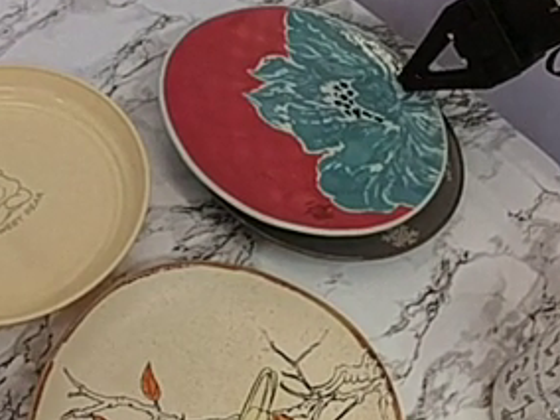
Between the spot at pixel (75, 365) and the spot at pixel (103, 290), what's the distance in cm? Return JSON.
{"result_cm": 6.1}
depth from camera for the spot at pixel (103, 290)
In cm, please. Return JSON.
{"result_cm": 39.2}
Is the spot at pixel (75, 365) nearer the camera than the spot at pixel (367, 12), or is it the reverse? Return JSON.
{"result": "spot at pixel (75, 365)"}
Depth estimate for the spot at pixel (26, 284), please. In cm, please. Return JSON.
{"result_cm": 37.9}
